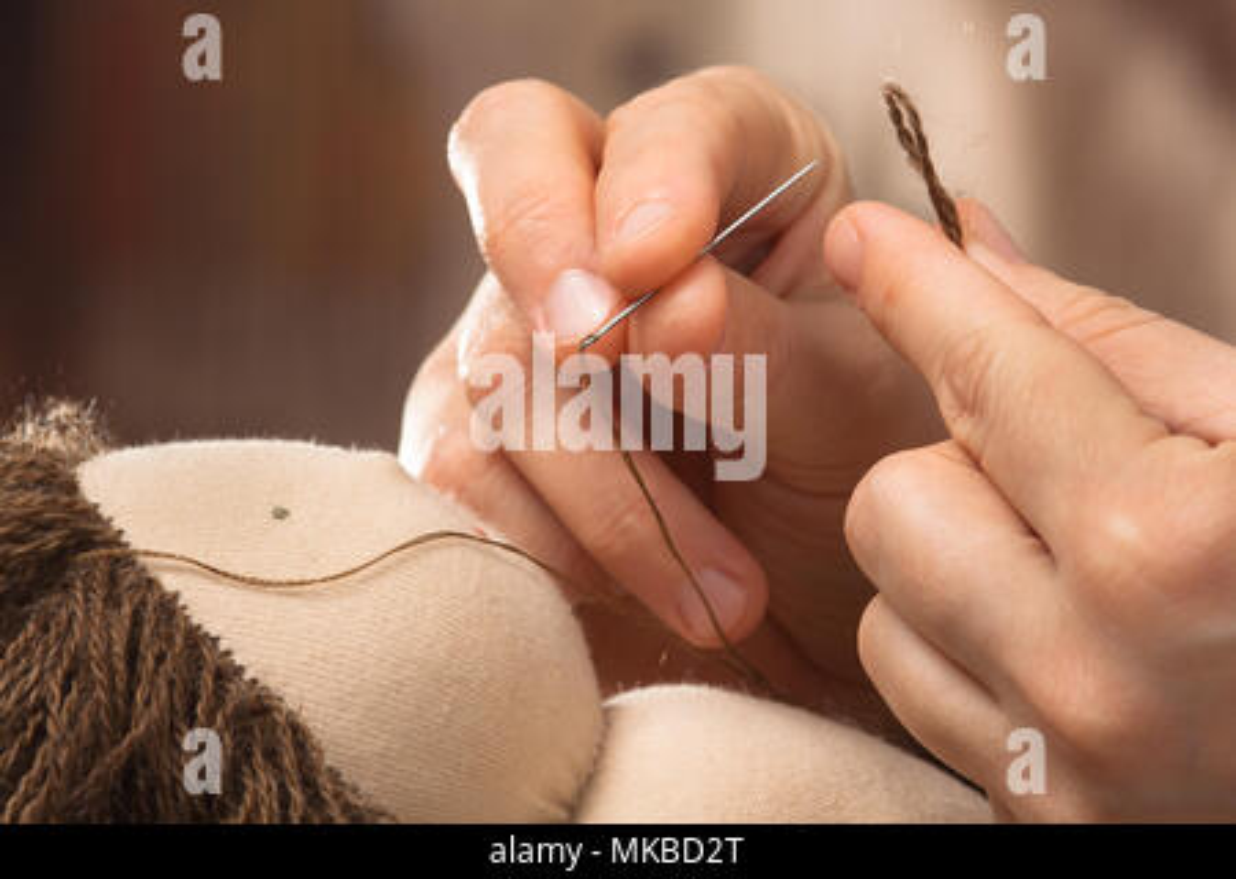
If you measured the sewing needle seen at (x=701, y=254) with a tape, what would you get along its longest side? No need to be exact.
0.04 metres

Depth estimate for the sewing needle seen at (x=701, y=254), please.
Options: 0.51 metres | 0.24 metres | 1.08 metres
0.24 metres

